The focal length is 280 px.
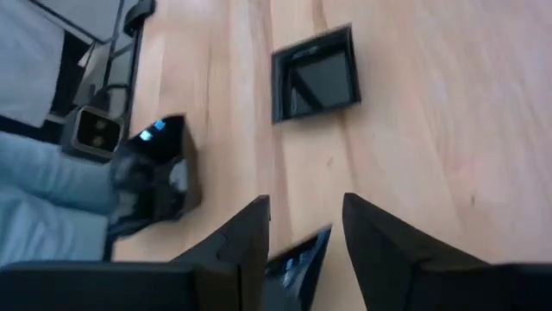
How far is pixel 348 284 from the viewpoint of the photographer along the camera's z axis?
0.509ft

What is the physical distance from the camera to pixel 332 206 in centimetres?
17.3

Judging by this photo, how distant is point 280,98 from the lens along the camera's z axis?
20.6 centimetres

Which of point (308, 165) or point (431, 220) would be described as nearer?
point (431, 220)

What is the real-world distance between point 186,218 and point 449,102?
20.3 centimetres

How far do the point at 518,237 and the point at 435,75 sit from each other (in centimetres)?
9.6

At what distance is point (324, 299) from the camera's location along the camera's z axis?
159mm

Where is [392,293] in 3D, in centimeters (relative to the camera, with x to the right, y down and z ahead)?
(2.9, 3.4, 6.9)

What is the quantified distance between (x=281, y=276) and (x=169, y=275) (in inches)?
5.41

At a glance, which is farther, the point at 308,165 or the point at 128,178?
the point at 128,178

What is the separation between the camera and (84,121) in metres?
0.260

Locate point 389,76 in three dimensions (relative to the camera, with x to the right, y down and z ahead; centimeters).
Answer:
(7.4, -5.2, 18.1)

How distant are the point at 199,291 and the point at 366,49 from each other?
197 mm

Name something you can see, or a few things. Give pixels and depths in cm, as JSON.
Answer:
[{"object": "counter", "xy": [432, 112], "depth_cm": 16.2}, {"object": "square plate", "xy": [316, 75], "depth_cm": 20.0}]

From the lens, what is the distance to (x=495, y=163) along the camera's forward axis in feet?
0.460

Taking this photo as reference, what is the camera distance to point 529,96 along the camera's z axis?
0.142 metres

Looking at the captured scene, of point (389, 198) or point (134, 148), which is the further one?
point (134, 148)

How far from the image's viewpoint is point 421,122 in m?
0.163
